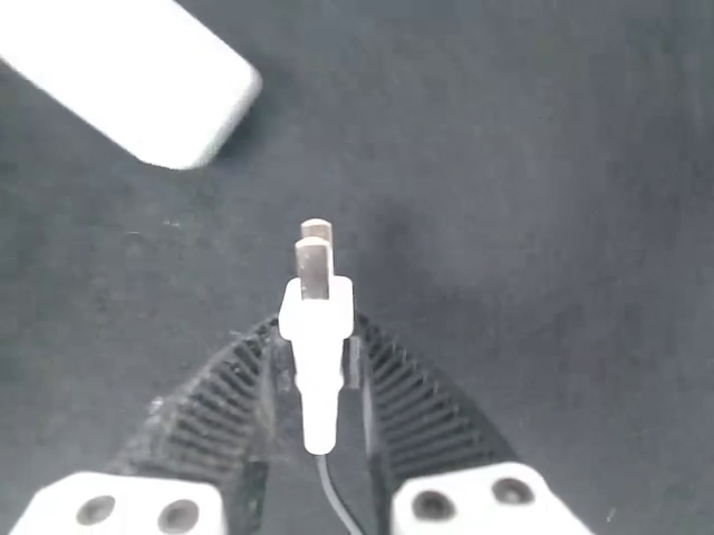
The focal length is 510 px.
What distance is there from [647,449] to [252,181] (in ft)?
0.508

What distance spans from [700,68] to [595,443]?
0.117 meters

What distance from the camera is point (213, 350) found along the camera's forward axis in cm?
14.6

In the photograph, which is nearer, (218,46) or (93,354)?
(218,46)

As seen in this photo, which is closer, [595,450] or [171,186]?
[171,186]

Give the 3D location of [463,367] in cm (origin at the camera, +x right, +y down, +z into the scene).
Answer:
(3.5, 3.3, 15.5)

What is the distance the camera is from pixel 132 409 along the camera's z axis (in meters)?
0.149

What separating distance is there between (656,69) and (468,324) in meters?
0.086

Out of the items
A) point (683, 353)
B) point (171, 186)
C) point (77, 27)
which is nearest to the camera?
point (77, 27)

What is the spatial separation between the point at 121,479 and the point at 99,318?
7.6 cm

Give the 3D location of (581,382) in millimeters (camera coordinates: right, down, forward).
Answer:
(73, 39, 160)

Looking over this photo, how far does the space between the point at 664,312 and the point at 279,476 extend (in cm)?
12.9

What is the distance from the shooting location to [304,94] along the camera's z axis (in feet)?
0.427

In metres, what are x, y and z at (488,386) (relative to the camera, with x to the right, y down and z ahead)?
(0.043, 0.039, 0.158)

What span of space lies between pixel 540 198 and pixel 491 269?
0.024 meters

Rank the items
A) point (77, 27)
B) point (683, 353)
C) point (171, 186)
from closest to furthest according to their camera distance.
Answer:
1. point (77, 27)
2. point (171, 186)
3. point (683, 353)

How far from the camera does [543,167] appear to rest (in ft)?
0.463

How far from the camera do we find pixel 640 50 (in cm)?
13.4

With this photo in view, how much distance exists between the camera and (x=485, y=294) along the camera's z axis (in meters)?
0.150

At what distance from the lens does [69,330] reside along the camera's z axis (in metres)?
0.141

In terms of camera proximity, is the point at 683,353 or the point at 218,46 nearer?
the point at 218,46

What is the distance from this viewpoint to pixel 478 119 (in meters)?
0.136

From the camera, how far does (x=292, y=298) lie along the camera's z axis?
11.9 cm
